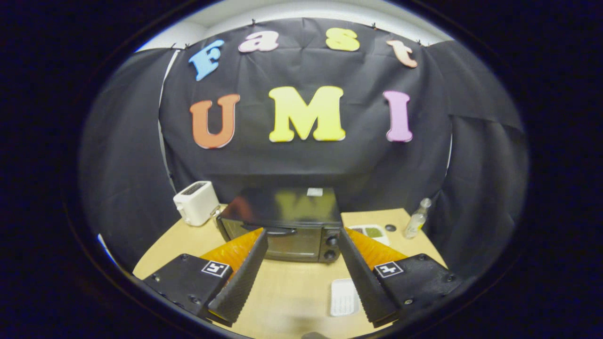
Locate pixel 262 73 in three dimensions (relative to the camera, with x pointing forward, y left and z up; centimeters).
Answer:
(57.7, 21.7, 57.0)

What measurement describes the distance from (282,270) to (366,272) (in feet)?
1.376

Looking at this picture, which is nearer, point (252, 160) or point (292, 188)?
point (292, 188)

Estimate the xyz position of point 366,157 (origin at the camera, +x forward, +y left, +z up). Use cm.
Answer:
(68.3, -28.9, 8.0)

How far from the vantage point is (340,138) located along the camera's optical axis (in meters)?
0.674

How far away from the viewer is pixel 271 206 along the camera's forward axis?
410 millimetres

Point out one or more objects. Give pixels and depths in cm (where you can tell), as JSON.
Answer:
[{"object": "white tray", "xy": [344, 296]}, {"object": "white pop-up toaster", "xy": [196, 202], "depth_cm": 50.5}, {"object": "clear bottle", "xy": [417, 219]}, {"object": "wooden table", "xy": [292, 292]}, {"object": "black toaster oven", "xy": [285, 225], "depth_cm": 32.8}]

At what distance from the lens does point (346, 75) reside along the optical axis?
581 mm

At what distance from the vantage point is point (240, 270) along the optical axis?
0.069m

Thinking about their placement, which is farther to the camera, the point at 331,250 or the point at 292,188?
the point at 292,188

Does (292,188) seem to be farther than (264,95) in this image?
No

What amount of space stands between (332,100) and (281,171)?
45.6cm

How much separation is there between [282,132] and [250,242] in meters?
0.628

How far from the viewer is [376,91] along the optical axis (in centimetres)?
58.7

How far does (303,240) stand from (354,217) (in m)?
0.363

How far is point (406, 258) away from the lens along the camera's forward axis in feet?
0.215

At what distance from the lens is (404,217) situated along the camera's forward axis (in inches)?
22.38

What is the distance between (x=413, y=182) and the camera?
0.697m
